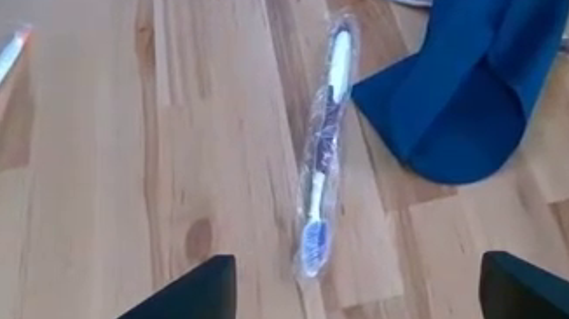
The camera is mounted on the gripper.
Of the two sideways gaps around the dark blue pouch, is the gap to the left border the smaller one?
no
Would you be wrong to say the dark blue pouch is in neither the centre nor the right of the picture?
yes
